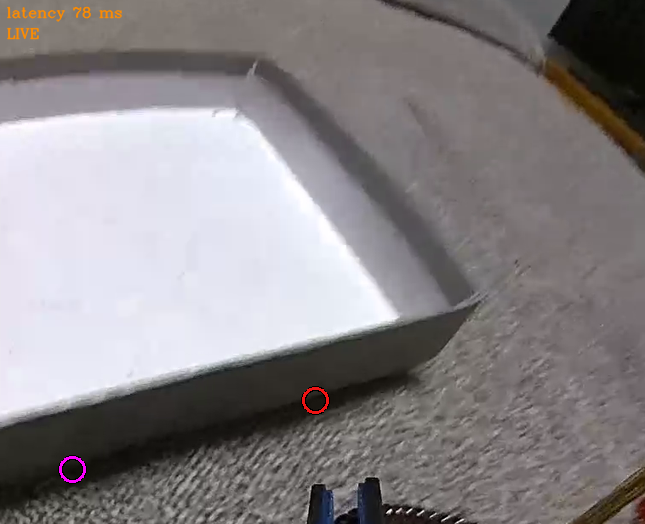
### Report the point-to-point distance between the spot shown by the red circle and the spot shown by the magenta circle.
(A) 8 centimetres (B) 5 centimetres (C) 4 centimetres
(A)

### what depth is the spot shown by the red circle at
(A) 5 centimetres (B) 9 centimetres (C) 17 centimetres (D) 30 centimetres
(C)

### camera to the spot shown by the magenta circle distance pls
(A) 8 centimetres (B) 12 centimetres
(B)

